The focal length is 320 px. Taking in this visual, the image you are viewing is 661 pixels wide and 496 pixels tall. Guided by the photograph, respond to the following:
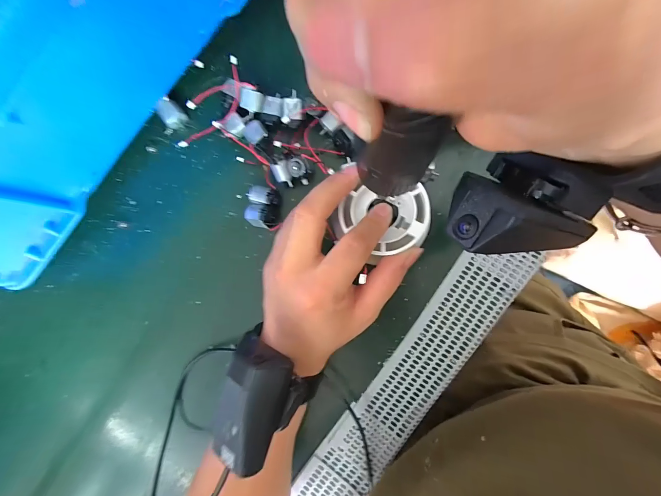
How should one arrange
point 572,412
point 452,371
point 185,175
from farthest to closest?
point 185,175, point 452,371, point 572,412

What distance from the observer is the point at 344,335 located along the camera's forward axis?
0.191m

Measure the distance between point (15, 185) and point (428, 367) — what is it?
0.344 metres

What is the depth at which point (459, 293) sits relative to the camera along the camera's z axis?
0.264 meters

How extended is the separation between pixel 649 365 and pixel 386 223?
3.203ft

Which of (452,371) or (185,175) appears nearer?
(452,371)

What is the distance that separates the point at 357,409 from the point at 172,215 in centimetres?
24.6

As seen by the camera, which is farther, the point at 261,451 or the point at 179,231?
the point at 179,231

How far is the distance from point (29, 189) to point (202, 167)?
125mm

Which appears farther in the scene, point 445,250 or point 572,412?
point 445,250

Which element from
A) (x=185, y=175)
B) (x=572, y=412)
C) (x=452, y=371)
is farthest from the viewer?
(x=185, y=175)

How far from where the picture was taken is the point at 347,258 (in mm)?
168

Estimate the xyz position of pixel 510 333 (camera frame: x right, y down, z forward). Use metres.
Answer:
(0.188, 0.089, 0.329)

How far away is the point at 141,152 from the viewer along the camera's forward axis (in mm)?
291

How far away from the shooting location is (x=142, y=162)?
29.3 centimetres

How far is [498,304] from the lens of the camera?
0.844 ft

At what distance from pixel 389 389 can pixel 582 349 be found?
0.207 metres

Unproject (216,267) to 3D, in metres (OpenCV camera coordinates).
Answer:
(-0.133, 0.023, 0.370)

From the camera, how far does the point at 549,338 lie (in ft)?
1.052

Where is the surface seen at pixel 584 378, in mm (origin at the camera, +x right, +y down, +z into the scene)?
(233, 119, 290)

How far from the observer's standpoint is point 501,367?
29.7cm

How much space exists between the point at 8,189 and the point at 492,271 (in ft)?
1.210

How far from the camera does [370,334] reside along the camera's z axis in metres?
0.272
